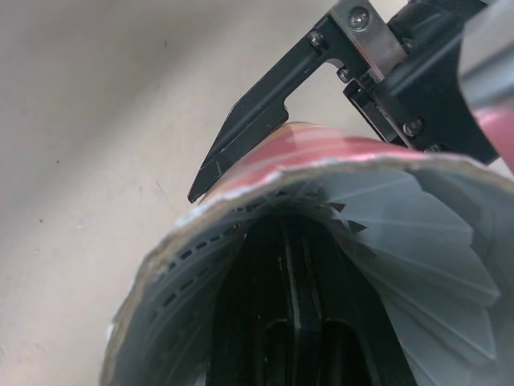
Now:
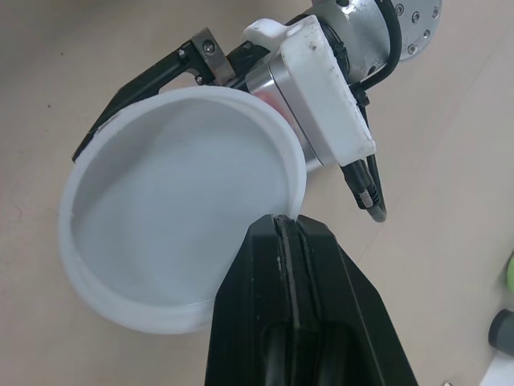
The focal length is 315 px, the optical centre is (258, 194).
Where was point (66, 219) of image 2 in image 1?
moved
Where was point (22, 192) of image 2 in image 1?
[9, 318]
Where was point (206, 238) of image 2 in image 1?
out of view
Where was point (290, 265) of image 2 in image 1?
on the gripper
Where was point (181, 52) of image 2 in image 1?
moved
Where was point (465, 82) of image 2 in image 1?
out of view
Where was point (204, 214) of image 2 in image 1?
out of view
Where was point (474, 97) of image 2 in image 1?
out of view
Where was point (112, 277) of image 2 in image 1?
out of view
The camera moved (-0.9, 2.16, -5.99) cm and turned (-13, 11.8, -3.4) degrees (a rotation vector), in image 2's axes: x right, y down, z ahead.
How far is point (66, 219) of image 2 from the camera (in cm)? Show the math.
Same point in image 1: it moved, so can't triangulate
Depth ≈ 8.3 cm
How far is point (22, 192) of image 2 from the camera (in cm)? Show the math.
Same point in image 1: (9, 318)
Lens distortion: small
Without the rotation = (9, 318) rotated by (13, -11.8, 3.4) degrees = (-103, 239)
Shift in x = -103 - 22 = -125 px
Pixels from centre = -103 - 258 = -361 px
Depth = (focal length · move right - pixels from centre · move ahead) / shift = (315 · (-0.9) - (-361) · (-5.99)) / (-125) = (-283.5 - 2162.39) / (-125) = -2445.89 / (-125) = 19.6 cm
